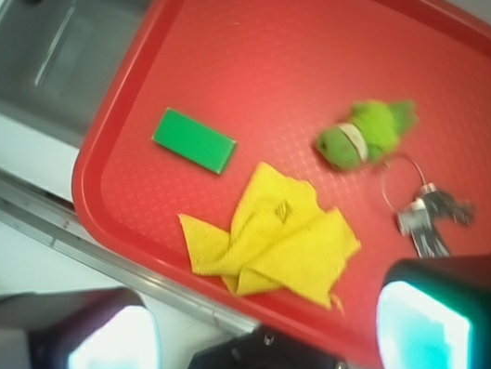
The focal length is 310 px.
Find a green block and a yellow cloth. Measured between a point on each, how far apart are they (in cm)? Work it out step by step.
Green block: at (179, 133), depth ~ 23.7 cm
Yellow cloth: at (287, 243), depth ~ 22.5 cm
Offset in the image plane ~ 11.8 cm
Depth offset = 23.7 - 22.5 = 1.2 cm
Straight-line distance = sqrt(offset in the image plane**2 + depth offset**2) = sqrt(11.8**2 + 1.2**2) = 11.9 cm
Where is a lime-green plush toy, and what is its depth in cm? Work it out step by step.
Position in the image: (371, 133)
Opposite edges: (330, 164), (404, 101)
Size in pixels = sqrt((404 - 330)**2 + (164 - 101)**2) = 97 px
Physical size ~ 7.2 cm
Distance = focal length * physical size / size in pixels = 310 * 7.2 / 97 = 23.0 cm
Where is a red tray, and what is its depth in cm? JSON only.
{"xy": [264, 54], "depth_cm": 25.4}
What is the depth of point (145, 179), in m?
0.249
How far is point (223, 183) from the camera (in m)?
0.248
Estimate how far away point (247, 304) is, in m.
0.230
